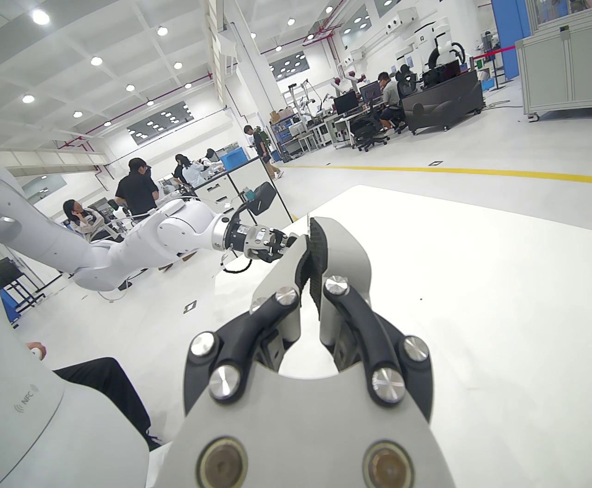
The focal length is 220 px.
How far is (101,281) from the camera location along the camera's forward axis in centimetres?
50.8

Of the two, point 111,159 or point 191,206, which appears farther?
point 111,159

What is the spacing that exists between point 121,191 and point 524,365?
377.2cm

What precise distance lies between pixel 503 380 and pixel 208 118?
8059 mm

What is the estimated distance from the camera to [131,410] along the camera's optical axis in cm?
98.4

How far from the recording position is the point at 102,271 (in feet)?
1.650

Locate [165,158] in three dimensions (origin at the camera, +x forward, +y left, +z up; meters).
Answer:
(6.508, 4.025, 2.164)

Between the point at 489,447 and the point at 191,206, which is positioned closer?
the point at 489,447

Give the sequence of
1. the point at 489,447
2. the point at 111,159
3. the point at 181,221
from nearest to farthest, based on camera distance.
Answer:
the point at 489,447 → the point at 181,221 → the point at 111,159

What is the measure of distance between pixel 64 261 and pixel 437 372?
739 mm

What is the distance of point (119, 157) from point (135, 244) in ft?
26.680

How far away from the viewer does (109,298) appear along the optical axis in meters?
3.766

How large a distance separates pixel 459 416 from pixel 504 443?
0.040 metres

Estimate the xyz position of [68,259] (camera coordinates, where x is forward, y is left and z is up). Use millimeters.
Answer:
(466, 533, -70)

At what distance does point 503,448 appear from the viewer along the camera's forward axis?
15.6 centimetres

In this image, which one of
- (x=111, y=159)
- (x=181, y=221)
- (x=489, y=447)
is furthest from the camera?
(x=111, y=159)

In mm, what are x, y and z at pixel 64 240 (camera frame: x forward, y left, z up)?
(457, 535, -26)

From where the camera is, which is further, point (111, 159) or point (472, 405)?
point (111, 159)

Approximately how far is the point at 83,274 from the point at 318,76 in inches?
321.74

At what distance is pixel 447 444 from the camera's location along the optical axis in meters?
0.178

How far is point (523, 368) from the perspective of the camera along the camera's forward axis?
0.198m

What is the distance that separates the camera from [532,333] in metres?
0.217

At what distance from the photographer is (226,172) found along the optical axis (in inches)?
82.44
